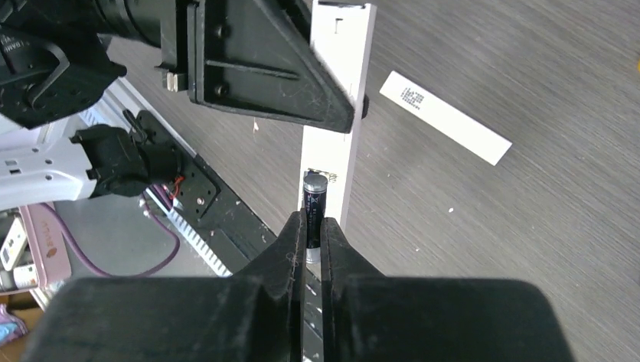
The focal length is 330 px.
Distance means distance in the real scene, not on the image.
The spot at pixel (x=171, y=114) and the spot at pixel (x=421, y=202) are 40.3cm apart.
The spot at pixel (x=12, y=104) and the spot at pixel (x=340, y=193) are 22.5cm apart.
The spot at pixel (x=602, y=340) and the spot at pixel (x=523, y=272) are 9.4cm apart.
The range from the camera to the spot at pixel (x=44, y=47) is 20.9cm.
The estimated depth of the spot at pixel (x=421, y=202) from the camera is 38.6cm.
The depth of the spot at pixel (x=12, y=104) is 21.9cm.
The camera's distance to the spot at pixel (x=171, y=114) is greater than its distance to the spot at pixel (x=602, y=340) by 19.6cm.
